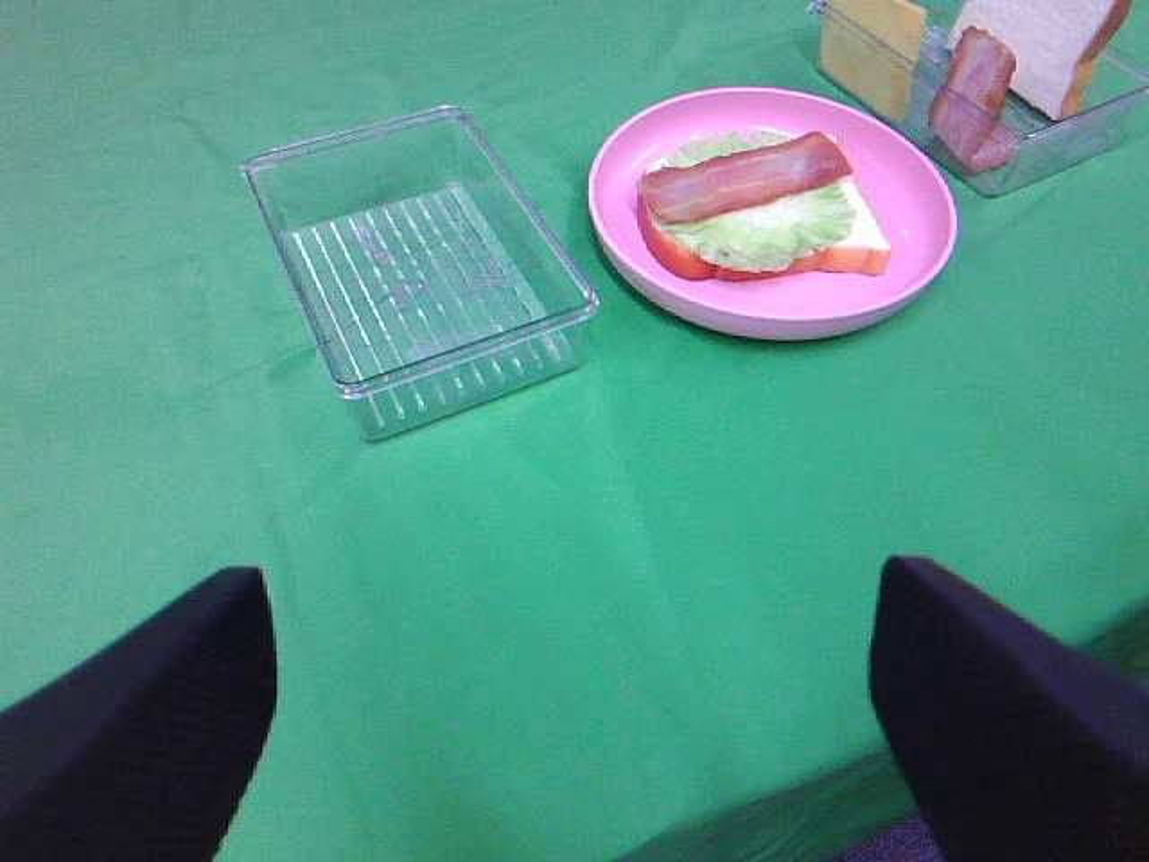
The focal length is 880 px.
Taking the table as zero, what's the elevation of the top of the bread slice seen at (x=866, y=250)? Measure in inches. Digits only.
1.0
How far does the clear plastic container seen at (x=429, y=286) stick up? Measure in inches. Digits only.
2.0
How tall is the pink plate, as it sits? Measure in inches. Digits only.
1.2
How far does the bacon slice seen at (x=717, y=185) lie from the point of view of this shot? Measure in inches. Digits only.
20.5
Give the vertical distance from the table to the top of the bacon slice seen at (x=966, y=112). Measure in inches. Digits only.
3.5
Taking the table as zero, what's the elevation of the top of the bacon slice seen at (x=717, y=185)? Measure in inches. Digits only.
1.4
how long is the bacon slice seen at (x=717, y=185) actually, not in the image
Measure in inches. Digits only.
5.0
